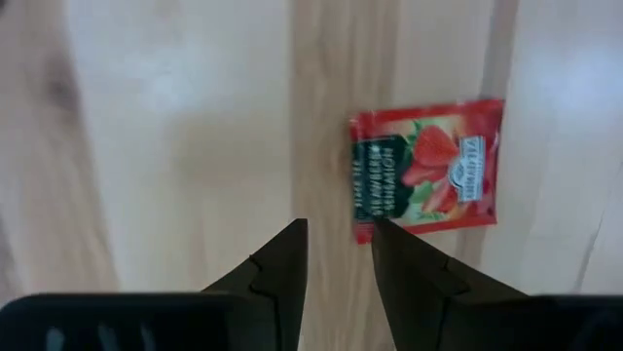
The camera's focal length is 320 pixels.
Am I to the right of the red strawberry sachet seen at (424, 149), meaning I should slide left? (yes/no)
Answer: no
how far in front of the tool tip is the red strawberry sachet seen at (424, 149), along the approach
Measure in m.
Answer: 0.051
